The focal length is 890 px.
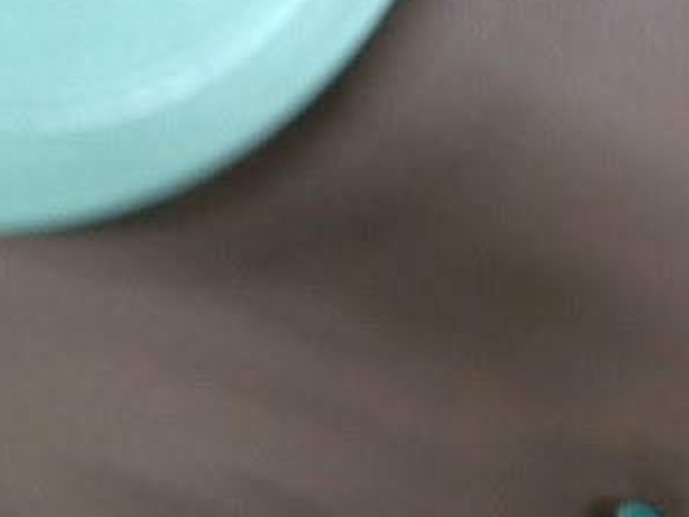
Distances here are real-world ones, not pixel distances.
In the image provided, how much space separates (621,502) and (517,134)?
0.293ft

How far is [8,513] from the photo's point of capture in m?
0.229

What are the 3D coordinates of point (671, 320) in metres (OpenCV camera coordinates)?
(0.072, 0.014, 0.189)

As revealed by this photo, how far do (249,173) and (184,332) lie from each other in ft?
0.132

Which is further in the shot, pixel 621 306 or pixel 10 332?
pixel 10 332

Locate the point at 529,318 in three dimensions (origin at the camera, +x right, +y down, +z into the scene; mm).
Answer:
(41, 13, 194)

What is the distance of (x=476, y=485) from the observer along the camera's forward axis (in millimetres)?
206

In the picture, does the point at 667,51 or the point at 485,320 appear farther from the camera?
the point at 485,320

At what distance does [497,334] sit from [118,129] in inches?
3.53

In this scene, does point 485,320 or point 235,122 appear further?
point 485,320

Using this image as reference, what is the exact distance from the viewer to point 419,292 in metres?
0.197

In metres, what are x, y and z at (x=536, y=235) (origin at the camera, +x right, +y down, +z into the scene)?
(0.041, -0.005, 0.189)

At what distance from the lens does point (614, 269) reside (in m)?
0.188

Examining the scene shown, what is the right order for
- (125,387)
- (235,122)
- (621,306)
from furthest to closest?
(125,387), (621,306), (235,122)

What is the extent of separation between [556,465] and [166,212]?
10.5cm

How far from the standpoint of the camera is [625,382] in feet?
0.636

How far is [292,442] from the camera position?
0.694ft

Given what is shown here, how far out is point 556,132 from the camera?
0.183m

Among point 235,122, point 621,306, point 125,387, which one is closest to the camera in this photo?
point 235,122

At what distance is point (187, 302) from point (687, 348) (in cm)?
11.2

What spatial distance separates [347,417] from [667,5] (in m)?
0.114

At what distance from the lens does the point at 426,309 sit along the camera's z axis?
0.648 ft

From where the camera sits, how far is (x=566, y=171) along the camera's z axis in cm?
18.4
